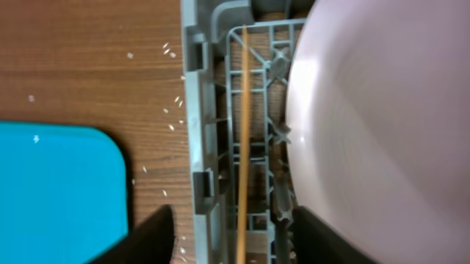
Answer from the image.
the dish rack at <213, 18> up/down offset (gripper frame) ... Up: 7 cm.
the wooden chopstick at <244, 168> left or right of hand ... Right.
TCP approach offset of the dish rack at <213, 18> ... 13 cm.
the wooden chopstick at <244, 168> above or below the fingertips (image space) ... Above.
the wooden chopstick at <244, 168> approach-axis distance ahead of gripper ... 13 cm.
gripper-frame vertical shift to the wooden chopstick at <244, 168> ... Down: 6 cm.
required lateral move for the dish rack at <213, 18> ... Left.
